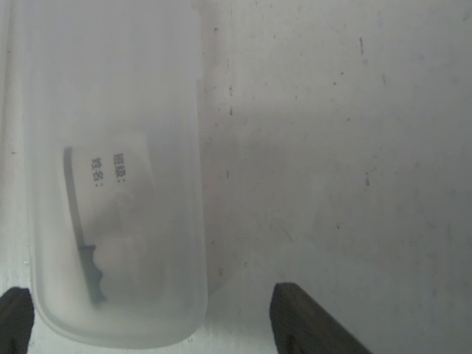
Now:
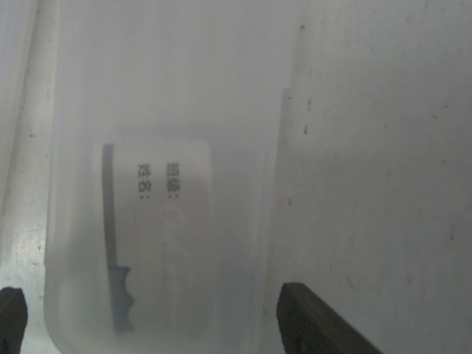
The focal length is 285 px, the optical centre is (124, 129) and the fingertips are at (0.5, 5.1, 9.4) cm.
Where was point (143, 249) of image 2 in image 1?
[104, 228]
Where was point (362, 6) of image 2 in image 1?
[261, 3]
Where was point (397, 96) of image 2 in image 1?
[301, 72]
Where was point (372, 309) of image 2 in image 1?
[311, 257]
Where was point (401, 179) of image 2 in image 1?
[316, 141]
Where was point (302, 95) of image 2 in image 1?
[224, 83]
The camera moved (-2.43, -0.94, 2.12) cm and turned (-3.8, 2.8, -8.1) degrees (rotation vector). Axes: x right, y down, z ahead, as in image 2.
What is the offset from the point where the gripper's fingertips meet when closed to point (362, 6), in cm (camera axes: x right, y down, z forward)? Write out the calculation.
In image 1: (261, 3)
Lens distortion: small
Without the rotation = (261, 3) rotated by (3.8, -2.8, 8.1) degrees = (266, 3)
Disparity in x = 266 - 362 = -96 px
Pixels from centre = 266 - 124 = 142 px
Depth = (focal length · move right - pixels from centre · move ahead) / disparity = (285 · (-2.43) - 142 · 2.12) / (-96) = (-692.55 - 301.04) / (-96) = -993.59 / (-96) = 10.3 cm
Right of the camera ≈ 8.6 cm
Down from the camera ≈ -4.2 cm
Offset = (right, down, depth) - fingertips = (8.6, -4.2, 10.3) - (0.5, 5.1, 9.4) = (8.1, -9.3, 0.9) cm
Between the fingers? no
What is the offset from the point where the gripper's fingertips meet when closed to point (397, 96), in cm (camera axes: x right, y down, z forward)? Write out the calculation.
In image 1: (301, 72)
Lens distortion: small
Without the rotation = (301, 72) rotated by (3.8, -2.8, 8.1) degrees = (292, 78)
Disparity in x = 292 - 397 = -105 px
Pixels from centre = 292 - 124 = 168 px
Depth = (focal length · move right - pixels from centre · move ahead) / disparity = (285 · (-2.43) - 168 · 2.12) / (-105) = (-692.55 - 356.16) / (-105) = -1048.71 / (-105) = 10.0 cm
Right of the camera = (x - centre x) · depth / focal length = (397 - 124) · 10.0 / 285 = 9.6 cm
Down from the camera = (y - centre y) · depth / focal length = (96 - 129) · 10.0 / 285 = -1.2 cm
Offset = (right, down, depth) - fingertips = (9.6, -1.2, 10.0) - (0.5, 5.1, 9.4) = (9.1, -6.3, 0.6) cm
Between the fingers? no
